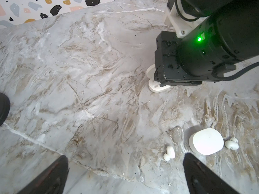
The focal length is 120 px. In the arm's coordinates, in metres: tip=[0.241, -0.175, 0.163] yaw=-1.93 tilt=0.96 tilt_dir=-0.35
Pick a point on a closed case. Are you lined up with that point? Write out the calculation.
Closed case: pixel (205, 141)
Going straight down, the gripper lands at: (125, 163)
Gap right in the image ≈ 0.154 m
Gap up in the image ≈ 0.032 m
Image right, in the arm's axes = (cos(yaw), sin(yaw)) = (cos(-1.93), sin(-1.93)) = (-0.352, -0.936)
Image up, in the arm's axes = (-sin(yaw), cos(yaw)) = (0.936, -0.352)
Move = gap right × image right + gap up × image up = 0.154 × (-0.352, -0.936) + 0.032 × (0.936, -0.352) = (-0.024, -0.155) m
Target = tip + move = (0.241, -0.175) + (-0.024, -0.155) = (0.217, -0.330) m
Distance to move = √((-0.024)² + (-0.155)²) = 0.157 m
Lined up (within 0.02 m)? 0.157 ≥ 0.02, so no
